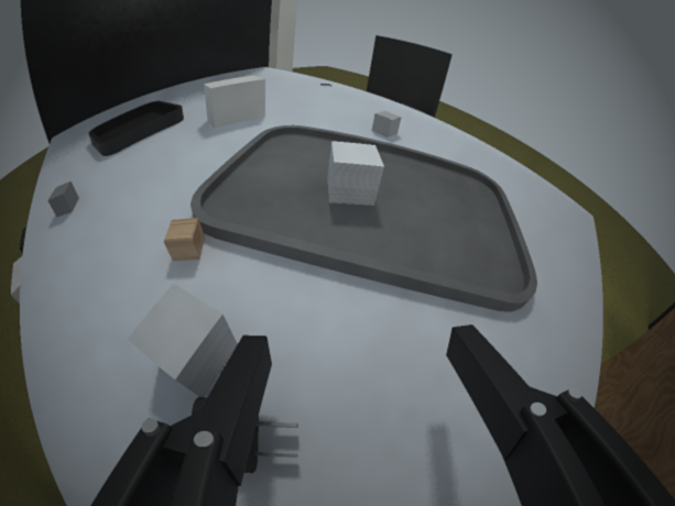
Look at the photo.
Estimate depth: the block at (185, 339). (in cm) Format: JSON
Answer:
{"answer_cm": 9}
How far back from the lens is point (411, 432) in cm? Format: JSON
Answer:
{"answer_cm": 10}
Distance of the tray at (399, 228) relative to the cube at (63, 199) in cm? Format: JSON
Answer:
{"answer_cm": 30}
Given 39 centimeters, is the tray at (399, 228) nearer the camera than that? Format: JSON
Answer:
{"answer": true}
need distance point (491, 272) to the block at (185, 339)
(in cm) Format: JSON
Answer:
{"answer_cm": 19}
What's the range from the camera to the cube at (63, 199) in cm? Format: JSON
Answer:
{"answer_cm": 15}
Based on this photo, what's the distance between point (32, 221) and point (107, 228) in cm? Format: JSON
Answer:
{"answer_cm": 14}
